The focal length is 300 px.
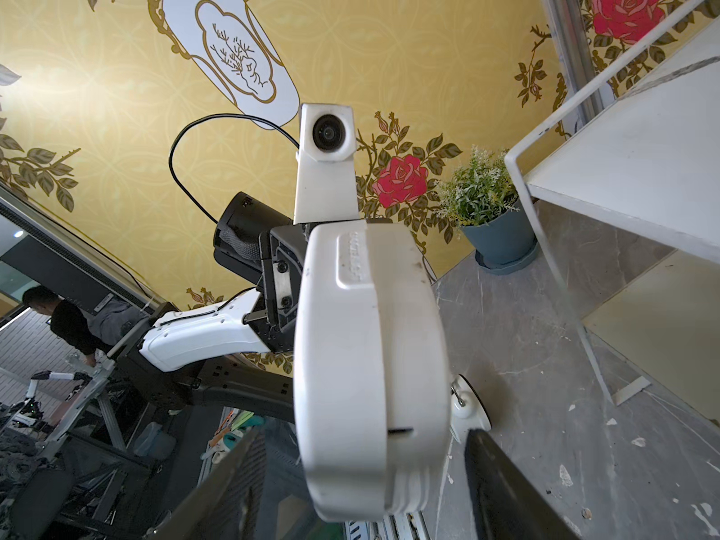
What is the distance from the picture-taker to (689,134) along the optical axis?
6.60 inches

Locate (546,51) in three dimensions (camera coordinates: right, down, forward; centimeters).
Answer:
(39.9, -43.7, 65.5)

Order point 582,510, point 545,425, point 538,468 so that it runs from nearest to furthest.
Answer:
point 582,510
point 538,468
point 545,425

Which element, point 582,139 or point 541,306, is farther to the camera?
point 541,306

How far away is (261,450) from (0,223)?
844 mm

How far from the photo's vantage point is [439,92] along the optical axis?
64.3 cm

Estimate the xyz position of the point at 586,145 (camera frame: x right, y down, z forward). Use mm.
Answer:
(157, -81, 212)

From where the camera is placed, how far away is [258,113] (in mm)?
586

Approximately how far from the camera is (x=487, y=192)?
568mm

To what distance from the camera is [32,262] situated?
641mm

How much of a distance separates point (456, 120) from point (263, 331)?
0.59 metres

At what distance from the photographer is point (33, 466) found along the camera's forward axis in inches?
73.04

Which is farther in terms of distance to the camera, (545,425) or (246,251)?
(545,425)

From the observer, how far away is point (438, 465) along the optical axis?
7.9cm

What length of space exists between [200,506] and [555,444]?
18.33 inches

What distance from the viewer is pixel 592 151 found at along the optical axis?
0.674 feet

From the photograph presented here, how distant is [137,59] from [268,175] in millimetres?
267

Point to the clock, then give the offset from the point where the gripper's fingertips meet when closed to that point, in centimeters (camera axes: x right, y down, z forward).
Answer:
(470, 413), offset (14.8, 13.0, 31.4)
